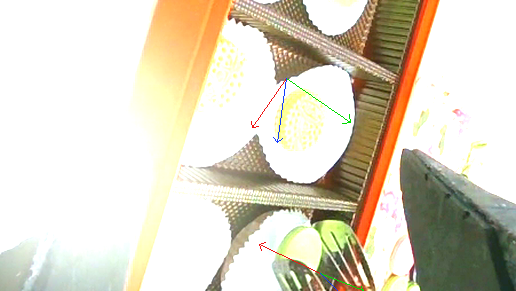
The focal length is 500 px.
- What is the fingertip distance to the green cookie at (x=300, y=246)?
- 235 millimeters.
